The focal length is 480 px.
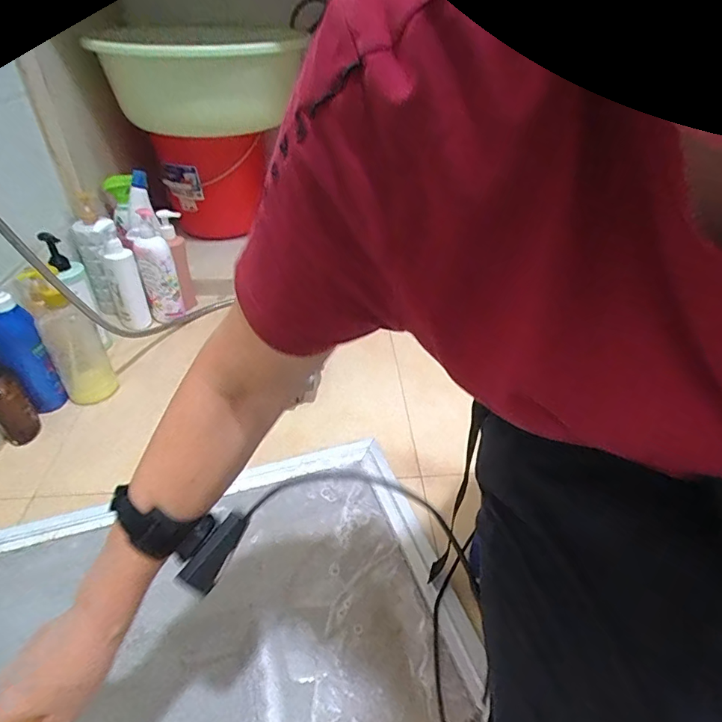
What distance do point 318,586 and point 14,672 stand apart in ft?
1.066

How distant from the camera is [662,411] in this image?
0.762ft

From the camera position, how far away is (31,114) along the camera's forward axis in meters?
0.964

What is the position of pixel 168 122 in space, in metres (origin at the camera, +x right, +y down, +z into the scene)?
(-0.368, -0.455, 0.926)

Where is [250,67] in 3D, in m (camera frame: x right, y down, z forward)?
(-0.222, -0.592, 0.977)

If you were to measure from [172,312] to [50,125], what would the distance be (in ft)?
1.396

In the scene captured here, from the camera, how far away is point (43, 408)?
32.84 inches

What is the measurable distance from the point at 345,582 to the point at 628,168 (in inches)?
22.78

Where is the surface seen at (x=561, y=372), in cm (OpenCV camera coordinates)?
(9.6, 0.6, 23.3)

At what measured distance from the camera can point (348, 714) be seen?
50.8 cm

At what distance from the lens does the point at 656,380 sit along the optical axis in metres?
0.224

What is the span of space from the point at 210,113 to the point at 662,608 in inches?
40.18

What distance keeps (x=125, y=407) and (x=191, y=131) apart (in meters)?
0.541

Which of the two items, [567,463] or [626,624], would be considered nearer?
[626,624]

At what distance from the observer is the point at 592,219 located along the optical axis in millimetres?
192

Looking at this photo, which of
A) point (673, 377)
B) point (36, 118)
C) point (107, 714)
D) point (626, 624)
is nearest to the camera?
point (673, 377)

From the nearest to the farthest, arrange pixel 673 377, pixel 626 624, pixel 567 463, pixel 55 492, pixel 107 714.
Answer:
1. pixel 673 377
2. pixel 626 624
3. pixel 567 463
4. pixel 107 714
5. pixel 55 492

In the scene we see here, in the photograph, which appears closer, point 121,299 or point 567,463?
point 567,463

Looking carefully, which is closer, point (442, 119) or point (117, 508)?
point (442, 119)

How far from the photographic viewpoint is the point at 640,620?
0.992ft

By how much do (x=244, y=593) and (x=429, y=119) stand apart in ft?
1.940

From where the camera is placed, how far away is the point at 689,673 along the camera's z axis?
0.918ft

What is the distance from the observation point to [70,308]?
781 millimetres
